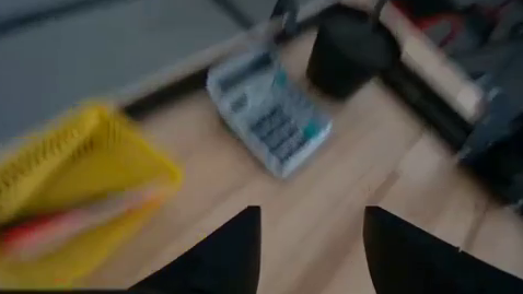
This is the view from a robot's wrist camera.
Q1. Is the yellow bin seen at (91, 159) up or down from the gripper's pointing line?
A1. It's down in the gripper's frame.

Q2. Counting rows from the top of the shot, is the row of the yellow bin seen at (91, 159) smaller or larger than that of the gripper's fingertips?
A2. The row number is smaller for the yellow bin seen at (91, 159).

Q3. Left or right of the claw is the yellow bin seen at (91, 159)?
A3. Pretty sure it's left.

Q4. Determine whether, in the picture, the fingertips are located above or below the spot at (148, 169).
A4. The fingertips appear below the spot at (148, 169) in the picture.

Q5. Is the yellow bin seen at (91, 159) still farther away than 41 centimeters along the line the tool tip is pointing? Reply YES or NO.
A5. NO

